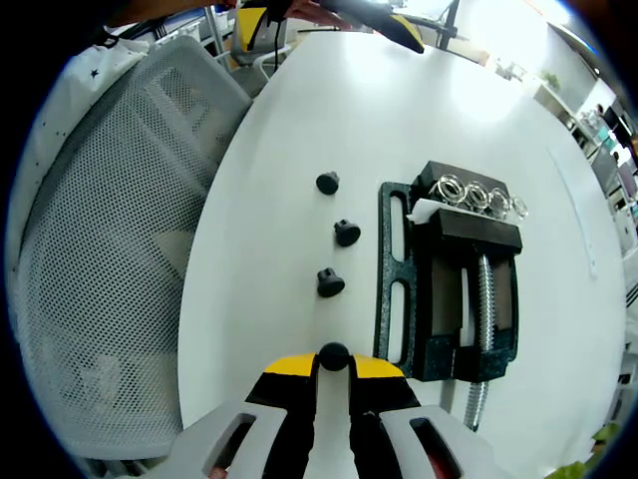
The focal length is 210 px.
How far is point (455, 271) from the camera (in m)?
0.12
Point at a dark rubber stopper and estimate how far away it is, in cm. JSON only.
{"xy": [333, 354], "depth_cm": 11.5}
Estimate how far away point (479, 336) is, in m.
0.10
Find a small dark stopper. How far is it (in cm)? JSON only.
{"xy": [346, 232], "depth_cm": 14.4}
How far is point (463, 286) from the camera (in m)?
0.12
